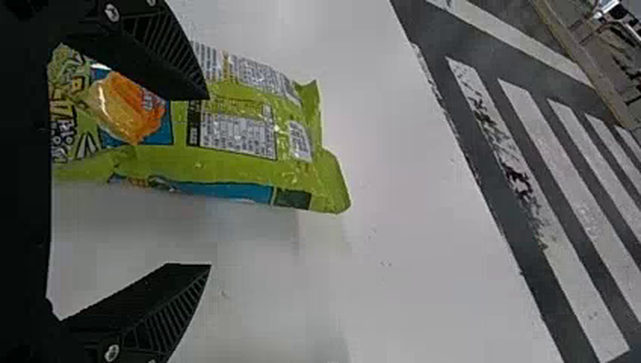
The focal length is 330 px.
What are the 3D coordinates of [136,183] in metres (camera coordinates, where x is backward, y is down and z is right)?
(-0.249, 0.003, -0.144)

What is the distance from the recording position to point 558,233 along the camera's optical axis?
217.1cm

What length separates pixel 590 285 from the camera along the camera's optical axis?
2047 mm

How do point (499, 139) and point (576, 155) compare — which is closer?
point (499, 139)

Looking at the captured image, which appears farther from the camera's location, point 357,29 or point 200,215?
point 357,29

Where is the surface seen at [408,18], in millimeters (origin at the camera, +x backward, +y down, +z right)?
(-2700, -1334, 688)

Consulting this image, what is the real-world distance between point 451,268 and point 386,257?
92 millimetres

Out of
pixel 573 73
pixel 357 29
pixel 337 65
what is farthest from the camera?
pixel 573 73

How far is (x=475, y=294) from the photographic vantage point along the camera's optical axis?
0.368 meters

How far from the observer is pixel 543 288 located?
1.782 metres

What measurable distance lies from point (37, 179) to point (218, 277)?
159 millimetres

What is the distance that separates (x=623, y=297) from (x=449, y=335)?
270.1cm

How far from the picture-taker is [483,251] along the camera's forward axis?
41.4cm

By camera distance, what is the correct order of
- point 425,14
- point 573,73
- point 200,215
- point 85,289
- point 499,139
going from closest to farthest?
1. point 85,289
2. point 200,215
3. point 499,139
4. point 425,14
5. point 573,73

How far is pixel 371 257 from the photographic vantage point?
0.323 m

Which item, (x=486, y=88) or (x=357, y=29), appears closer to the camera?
(x=357, y=29)

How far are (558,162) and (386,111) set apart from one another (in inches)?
119.52

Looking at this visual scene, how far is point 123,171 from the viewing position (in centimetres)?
24.1

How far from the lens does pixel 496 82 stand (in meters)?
3.018

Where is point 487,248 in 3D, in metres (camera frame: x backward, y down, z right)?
(-0.421, 0.088, 0.208)

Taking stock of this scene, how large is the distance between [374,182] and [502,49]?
4.082 m

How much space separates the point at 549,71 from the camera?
166.32 inches

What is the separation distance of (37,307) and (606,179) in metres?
4.253
